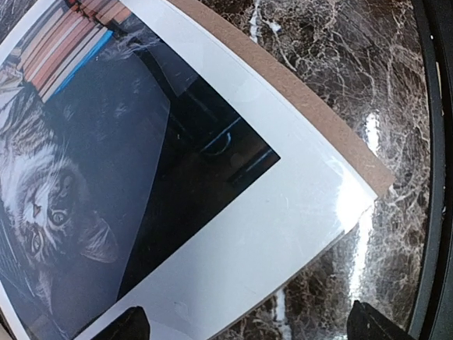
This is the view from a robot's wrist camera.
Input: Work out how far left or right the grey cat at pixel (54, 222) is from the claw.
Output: left by 139 mm
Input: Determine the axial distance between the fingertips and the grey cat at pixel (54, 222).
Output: 70 mm
